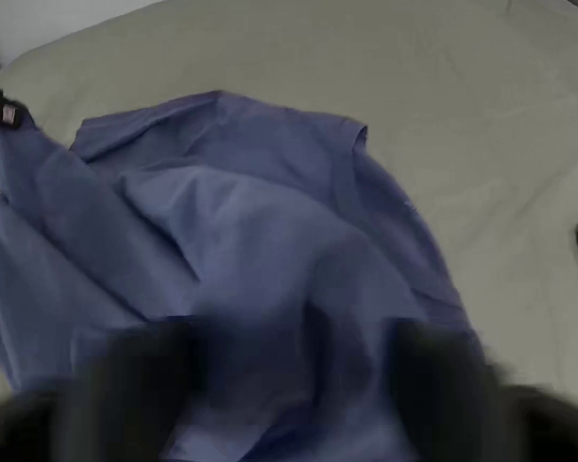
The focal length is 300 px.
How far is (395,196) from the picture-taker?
0.688 feet

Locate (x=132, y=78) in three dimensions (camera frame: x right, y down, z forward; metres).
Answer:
(-0.248, -0.230, 0.391)

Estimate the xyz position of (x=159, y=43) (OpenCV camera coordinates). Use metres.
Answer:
(-0.249, -0.343, 0.461)

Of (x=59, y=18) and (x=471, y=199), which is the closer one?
(x=471, y=199)

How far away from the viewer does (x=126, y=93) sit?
1.209 ft

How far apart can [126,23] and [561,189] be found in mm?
976

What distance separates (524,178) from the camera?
0.21 metres

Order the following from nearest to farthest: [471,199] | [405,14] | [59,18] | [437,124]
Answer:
1. [471,199]
2. [437,124]
3. [405,14]
4. [59,18]

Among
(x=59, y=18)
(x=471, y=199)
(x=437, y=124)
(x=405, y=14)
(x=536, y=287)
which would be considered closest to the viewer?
(x=536, y=287)

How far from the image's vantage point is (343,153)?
0.24 meters

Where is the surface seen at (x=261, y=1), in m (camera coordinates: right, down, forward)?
(-0.062, -0.480, 0.512)

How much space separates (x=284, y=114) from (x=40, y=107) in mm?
514

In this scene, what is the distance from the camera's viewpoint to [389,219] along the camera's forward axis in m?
0.21

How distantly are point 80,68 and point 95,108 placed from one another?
258mm

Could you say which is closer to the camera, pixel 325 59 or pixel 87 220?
pixel 87 220

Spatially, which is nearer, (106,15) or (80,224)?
(80,224)

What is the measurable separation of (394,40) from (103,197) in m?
0.41

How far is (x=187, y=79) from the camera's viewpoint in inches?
14.08

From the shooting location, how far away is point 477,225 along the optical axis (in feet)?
0.66

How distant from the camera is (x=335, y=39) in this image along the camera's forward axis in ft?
1.19

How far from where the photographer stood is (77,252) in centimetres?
22.7

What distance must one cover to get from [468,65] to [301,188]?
280 mm

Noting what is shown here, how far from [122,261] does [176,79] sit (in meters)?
0.27
